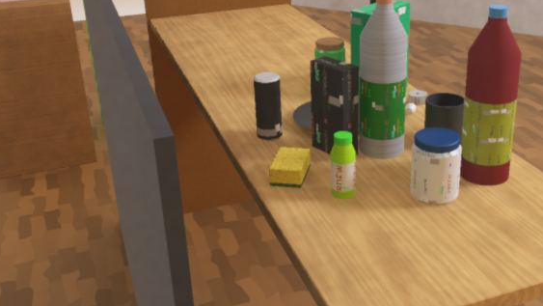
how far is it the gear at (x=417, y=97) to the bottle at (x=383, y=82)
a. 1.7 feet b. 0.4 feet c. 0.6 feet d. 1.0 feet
d
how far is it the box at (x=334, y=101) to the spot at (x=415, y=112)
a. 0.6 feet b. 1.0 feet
b
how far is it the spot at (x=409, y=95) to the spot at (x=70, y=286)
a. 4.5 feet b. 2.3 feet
a
